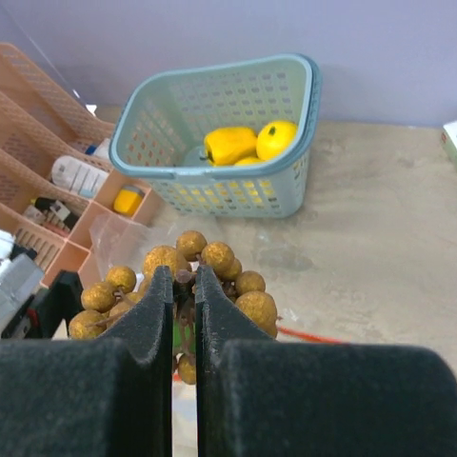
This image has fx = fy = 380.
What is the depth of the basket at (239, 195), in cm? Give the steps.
Real size ~ 23.0 cm
Opposite edges: (210, 215), (217, 65)
Size in the image = sqrt((217 - 210)**2 + (215 - 65)**2) = 150 px
Depth = focal length * real size / size in the image = 380 * 23.0 / 150 = 58.3 cm
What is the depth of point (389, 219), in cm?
53.0
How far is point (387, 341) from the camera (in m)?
0.465
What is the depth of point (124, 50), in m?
0.716
